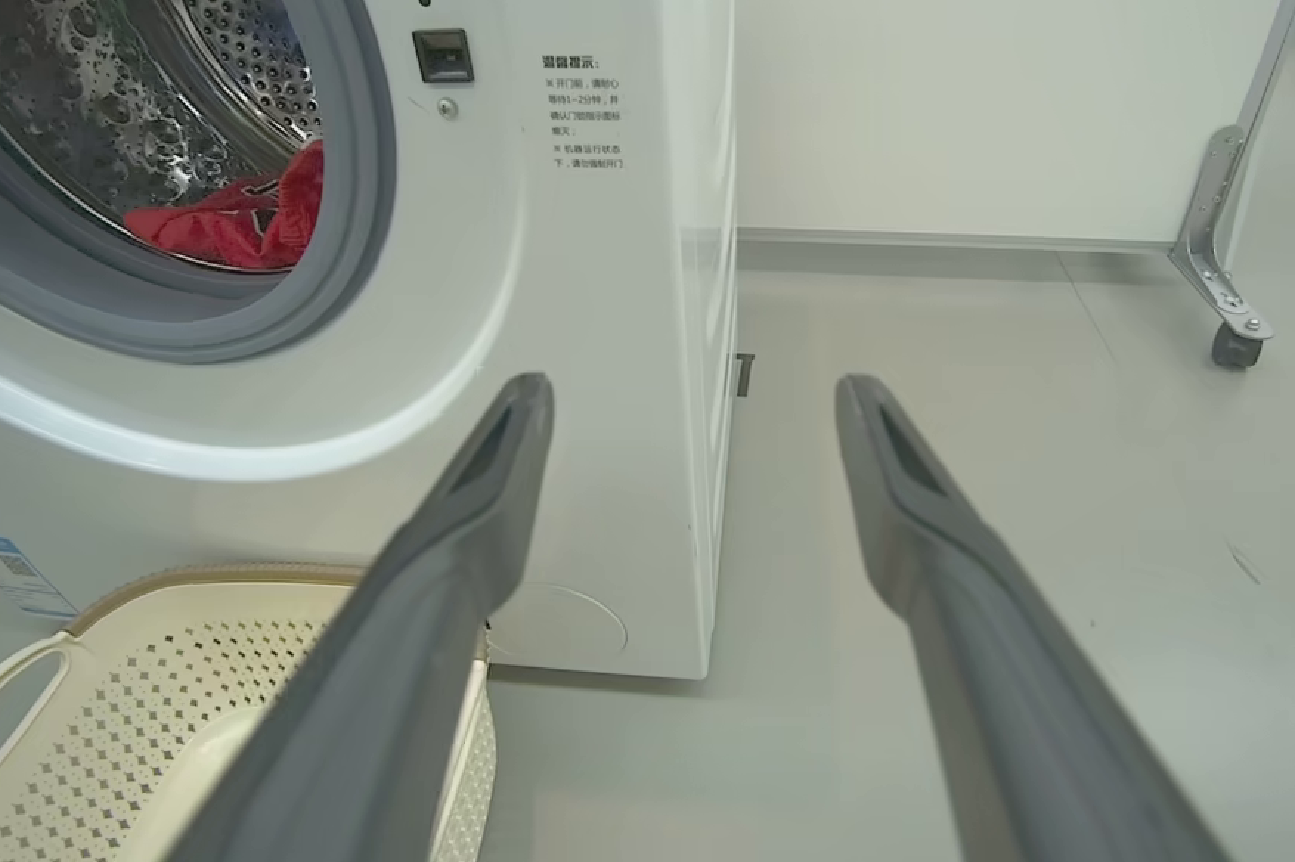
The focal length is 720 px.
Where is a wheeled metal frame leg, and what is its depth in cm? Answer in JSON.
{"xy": [1239, 340], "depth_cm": 77.9}
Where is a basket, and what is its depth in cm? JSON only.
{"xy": [183, 653], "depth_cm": 49.2}
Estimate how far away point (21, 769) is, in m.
0.398
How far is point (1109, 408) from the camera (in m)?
0.768
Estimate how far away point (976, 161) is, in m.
0.872
